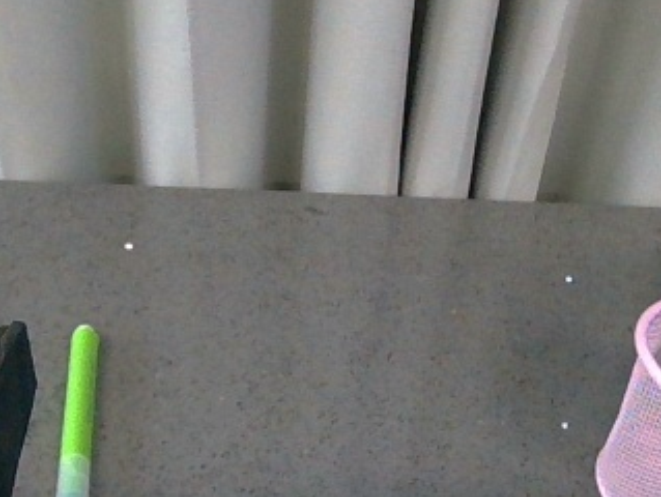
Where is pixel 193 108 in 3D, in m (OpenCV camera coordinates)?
(-0.102, -0.104, 0.605)

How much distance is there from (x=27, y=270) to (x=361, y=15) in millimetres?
289

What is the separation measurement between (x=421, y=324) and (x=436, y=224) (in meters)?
0.12

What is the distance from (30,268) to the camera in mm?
556

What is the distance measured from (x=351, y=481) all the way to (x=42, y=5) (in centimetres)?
39.0

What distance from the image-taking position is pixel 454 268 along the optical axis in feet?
1.96

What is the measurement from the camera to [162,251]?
23.00 inches

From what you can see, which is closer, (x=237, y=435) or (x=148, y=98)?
(x=237, y=435)

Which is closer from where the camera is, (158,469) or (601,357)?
(158,469)

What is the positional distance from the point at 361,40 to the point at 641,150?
25.5 centimetres

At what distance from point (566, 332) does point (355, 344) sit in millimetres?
140

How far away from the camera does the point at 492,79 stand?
62.9 cm

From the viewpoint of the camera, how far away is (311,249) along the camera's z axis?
60.1 centimetres

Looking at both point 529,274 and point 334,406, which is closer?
point 334,406

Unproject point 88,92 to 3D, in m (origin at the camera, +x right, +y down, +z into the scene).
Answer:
(-0.190, -0.123, 0.632)

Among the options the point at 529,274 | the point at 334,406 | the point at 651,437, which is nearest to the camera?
the point at 651,437

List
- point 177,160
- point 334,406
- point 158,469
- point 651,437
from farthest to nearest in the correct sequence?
point 177,160 > point 334,406 > point 158,469 > point 651,437

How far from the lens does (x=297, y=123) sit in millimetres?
659

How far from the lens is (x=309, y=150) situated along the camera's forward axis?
661 mm

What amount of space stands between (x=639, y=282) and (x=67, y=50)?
0.45 metres

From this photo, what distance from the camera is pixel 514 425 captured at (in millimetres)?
479

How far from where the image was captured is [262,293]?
556 millimetres

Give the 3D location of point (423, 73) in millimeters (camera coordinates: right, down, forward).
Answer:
(69, -131, 616)
